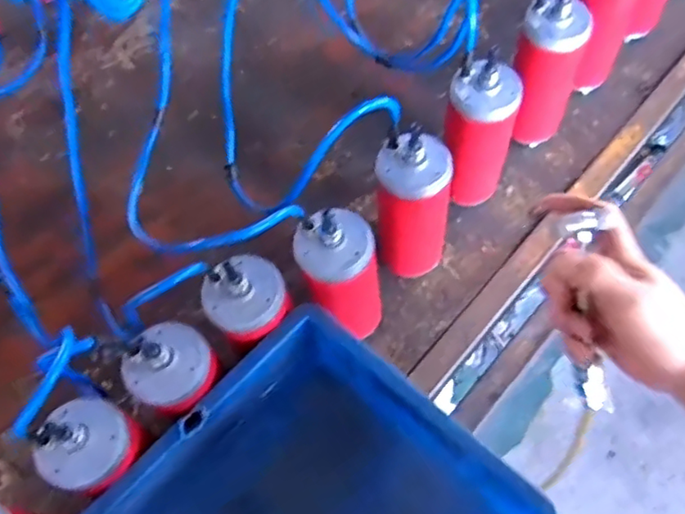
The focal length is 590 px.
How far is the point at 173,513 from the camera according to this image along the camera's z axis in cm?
62.1

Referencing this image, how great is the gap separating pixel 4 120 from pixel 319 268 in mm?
574

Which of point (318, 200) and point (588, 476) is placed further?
point (588, 476)

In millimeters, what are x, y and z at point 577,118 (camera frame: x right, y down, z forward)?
(330, -191, 839)

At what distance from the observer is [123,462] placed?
501 millimetres

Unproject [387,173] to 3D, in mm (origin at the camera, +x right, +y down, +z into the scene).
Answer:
(46, -80, 602)

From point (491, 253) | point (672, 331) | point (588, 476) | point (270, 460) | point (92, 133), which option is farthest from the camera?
point (588, 476)

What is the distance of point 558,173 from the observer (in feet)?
2.59

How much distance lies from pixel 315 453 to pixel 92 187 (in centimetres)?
45.8

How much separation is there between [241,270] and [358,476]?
313 millimetres

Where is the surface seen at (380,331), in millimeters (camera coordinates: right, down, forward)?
(46, 89, 683)

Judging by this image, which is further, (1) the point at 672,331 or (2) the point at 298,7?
(2) the point at 298,7

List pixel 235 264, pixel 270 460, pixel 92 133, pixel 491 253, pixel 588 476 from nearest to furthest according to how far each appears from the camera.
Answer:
pixel 235 264, pixel 270 460, pixel 491 253, pixel 92 133, pixel 588 476

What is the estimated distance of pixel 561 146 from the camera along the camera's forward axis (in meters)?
0.81

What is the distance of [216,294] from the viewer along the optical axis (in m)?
0.54

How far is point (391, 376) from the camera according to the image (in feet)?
1.70

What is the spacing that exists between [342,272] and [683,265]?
131.1 centimetres

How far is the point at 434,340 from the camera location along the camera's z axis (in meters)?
0.69

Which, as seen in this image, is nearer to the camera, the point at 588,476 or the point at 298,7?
the point at 298,7

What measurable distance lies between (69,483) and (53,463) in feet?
0.07

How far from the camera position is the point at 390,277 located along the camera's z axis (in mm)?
722

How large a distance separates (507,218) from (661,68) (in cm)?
34.6

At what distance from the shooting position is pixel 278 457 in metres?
0.68
